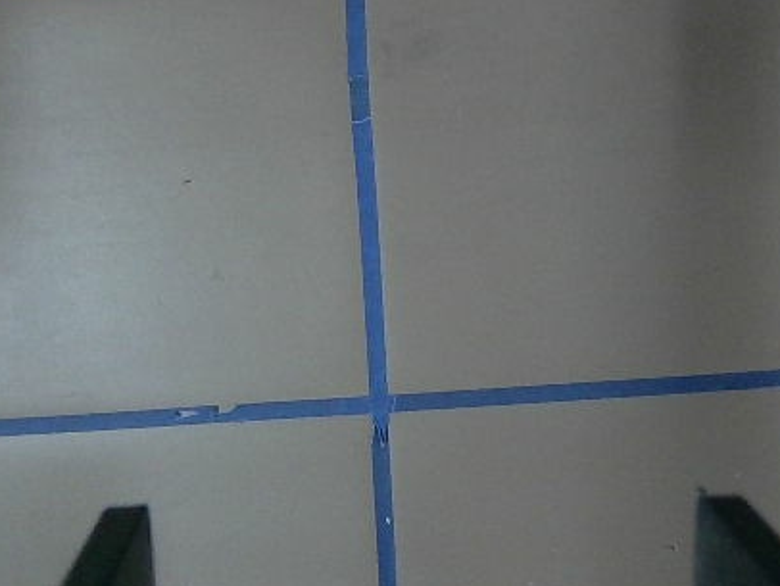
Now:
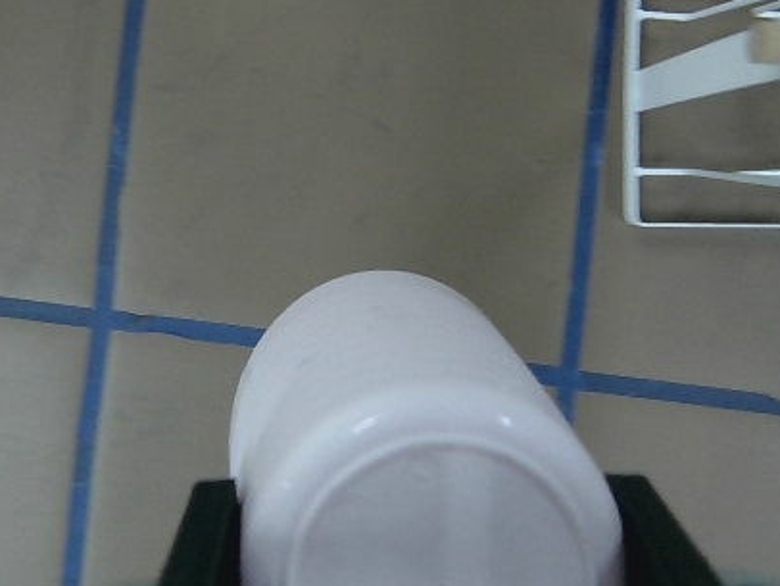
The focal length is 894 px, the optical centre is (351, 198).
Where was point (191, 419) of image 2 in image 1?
[457, 37]
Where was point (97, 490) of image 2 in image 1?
[379, 125]
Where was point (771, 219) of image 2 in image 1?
out of view
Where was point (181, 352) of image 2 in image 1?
out of view
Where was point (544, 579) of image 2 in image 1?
out of view
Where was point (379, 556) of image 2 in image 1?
out of view
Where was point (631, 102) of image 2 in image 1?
out of view
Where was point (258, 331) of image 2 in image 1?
out of view
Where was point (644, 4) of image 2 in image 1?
out of view
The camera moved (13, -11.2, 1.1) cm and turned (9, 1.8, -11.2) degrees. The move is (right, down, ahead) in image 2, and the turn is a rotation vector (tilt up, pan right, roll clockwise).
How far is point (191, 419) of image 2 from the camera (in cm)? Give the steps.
In image 1: (457, 37)
Lens distortion: small
Without the rotation = (457, 37) rotated by (-9, -1.8, 11.2) degrees = (443, 199)
Disparity in x = 443 − 191 = 252 px
Pixels from centre = 443 − 351 = 92 px
Depth = (focal length × move right − pixels from centre × move ahead) ÷ disparity = (894 × 13 − 92 × 1.1) ÷ 252 = (11622 − 101.2) ÷ 252 = 11520.8 ÷ 252 = 45.7 cm
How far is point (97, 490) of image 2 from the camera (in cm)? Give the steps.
In image 1: (379, 125)
Lens distortion: small
Without the rotation = (379, 125) rotated by (-9, -1.8, 11.2) degrees = (351, 269)
Disparity in x = 351 − 97 = 254 px
Pixels from centre = 351 − 351 = 0 px
Depth = (focal length × move right − pixels from centre × move ahead) ÷ disparity = (894 × 13 − 0 × 1.1) ÷ 254 = (11622 − 0) ÷ 254 = 11622 ÷ 254 = 45.8 cm
